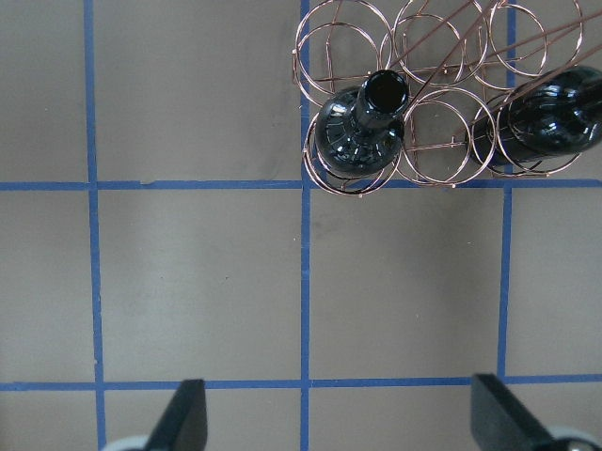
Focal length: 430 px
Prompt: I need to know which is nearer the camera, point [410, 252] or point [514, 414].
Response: point [514, 414]

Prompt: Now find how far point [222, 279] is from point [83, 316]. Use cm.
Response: 16.9

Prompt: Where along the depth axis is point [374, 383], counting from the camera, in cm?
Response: 52.6

